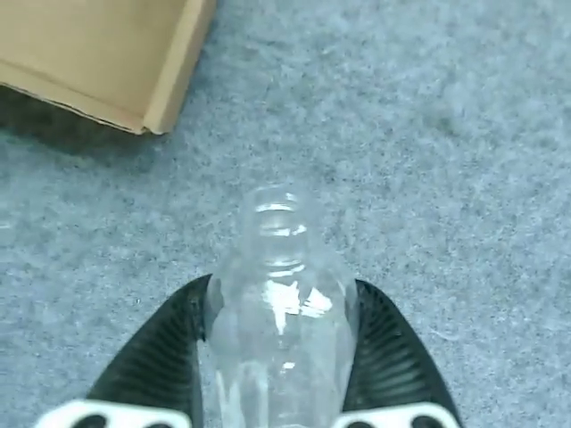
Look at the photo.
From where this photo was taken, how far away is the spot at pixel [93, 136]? Approx. 18.5 centimeters
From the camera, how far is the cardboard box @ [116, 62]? Approx. 17.8 centimeters
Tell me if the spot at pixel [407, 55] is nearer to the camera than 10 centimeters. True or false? False
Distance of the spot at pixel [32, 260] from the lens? Approx. 19.4 centimeters
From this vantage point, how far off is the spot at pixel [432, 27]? Approx. 19.0 centimeters
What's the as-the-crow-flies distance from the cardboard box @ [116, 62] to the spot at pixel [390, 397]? Approx. 17.3 centimeters
